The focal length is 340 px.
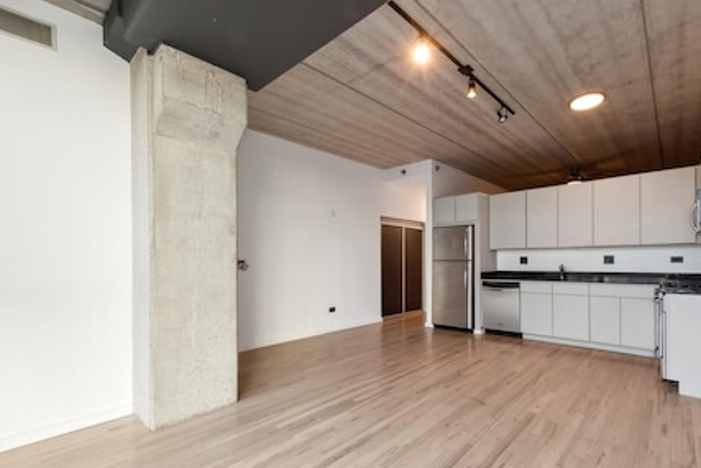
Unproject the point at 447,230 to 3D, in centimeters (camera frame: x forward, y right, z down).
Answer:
(535, 164, -3)

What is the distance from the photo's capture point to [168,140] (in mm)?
2698

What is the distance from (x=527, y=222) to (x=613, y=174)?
2.90 meters

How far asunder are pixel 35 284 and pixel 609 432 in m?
3.81

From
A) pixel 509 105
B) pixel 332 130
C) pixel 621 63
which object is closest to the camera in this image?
pixel 621 63

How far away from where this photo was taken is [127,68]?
117 inches

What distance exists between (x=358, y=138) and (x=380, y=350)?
9.22 feet

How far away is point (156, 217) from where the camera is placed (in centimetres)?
260

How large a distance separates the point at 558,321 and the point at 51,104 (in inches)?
206

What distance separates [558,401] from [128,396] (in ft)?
10.8

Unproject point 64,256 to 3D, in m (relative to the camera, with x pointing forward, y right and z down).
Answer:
(2.64, -1.83, 0.18)

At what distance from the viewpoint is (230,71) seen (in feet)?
9.35

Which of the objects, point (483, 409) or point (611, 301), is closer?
point (483, 409)

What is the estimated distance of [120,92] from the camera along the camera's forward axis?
9.64 feet

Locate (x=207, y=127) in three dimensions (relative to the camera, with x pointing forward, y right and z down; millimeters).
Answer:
(2775, -974, -752)

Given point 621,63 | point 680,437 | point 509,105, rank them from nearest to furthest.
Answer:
point 680,437
point 621,63
point 509,105

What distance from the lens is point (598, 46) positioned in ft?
8.21

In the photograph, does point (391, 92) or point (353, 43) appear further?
point (391, 92)

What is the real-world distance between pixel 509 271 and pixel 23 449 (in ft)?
17.4

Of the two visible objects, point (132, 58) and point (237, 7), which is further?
point (132, 58)

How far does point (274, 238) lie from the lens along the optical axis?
494 centimetres

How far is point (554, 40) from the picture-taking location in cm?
249
